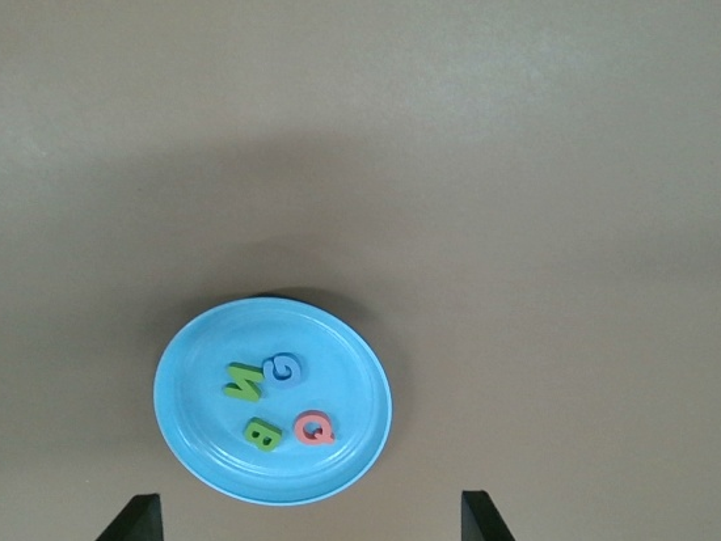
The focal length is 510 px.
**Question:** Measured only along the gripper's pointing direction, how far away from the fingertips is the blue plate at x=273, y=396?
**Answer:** Approximately 27.6 cm.

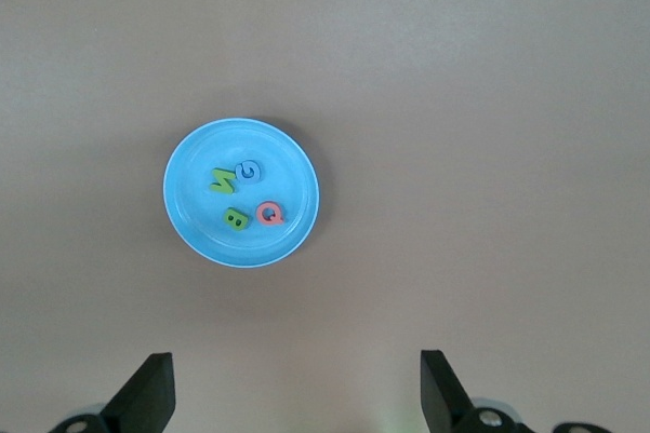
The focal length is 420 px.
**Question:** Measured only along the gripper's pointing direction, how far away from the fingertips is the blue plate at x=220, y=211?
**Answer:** Approximately 40.2 cm.

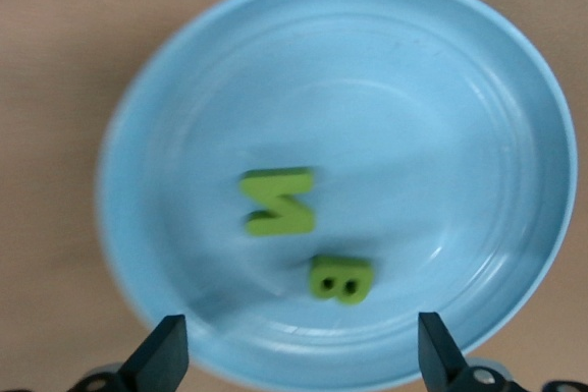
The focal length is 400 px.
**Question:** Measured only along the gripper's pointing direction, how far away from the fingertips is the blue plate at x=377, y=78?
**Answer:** Approximately 1.1 cm.

